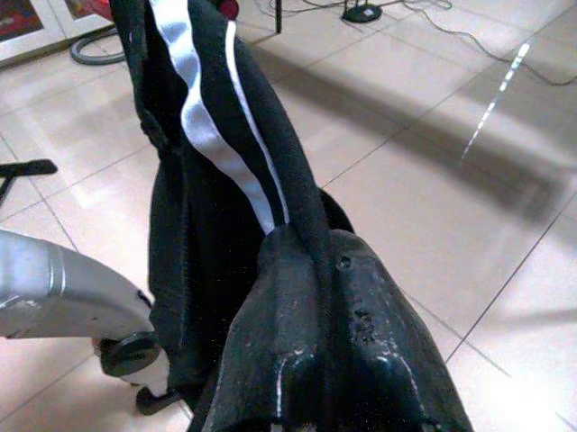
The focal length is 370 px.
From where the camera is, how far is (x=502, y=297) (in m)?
0.873

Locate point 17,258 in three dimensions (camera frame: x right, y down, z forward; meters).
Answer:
(-0.258, 0.048, 0.353)

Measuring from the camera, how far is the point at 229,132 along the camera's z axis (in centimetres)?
10.0

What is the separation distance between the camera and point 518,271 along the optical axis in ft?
2.997

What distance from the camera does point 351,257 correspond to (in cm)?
7.4

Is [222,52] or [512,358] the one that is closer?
[222,52]

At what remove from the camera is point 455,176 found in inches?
44.04

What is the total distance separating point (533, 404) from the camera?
2.399ft

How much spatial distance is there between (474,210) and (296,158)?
108.5 cm

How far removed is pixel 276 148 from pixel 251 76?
2.0 centimetres

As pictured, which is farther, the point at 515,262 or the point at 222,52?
the point at 515,262

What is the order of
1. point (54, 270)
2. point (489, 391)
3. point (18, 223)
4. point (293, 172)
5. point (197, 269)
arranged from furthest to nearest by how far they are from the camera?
point (18, 223) → point (489, 391) → point (54, 270) → point (197, 269) → point (293, 172)

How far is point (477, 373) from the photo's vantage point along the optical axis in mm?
772

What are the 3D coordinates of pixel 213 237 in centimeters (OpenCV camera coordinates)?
(-2.4, 0.9, 12.3)

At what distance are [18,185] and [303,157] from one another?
54.28 inches

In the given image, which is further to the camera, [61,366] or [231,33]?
[61,366]

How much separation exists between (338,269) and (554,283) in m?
1.066

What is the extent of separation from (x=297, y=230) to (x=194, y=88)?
0.051 metres

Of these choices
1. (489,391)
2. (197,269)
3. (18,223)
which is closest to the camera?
(197,269)

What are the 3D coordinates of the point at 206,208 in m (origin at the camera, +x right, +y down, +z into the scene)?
(-0.026, 0.000, 0.119)

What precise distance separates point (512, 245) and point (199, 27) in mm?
1075

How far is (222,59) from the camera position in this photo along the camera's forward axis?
0.097 m

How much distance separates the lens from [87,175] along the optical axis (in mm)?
1188
